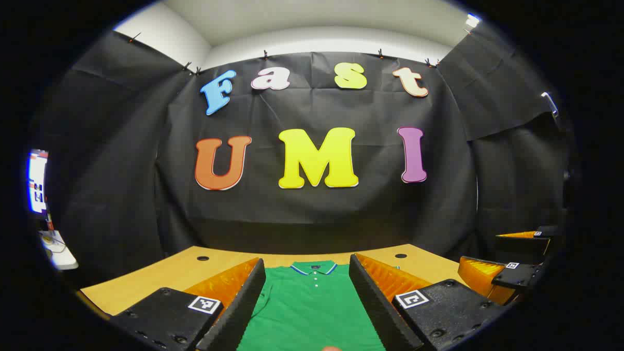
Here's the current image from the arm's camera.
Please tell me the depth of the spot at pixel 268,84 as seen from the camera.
Approximately 764 millimeters.

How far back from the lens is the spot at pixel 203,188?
Approximately 672 millimeters.

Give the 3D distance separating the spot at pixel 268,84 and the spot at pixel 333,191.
Approximately 730 millimeters.

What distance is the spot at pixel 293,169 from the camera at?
Approximately 699 millimeters.

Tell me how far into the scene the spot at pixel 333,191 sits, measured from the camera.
Approximately 678 millimeters.

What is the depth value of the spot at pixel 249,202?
Approximately 672 millimeters.

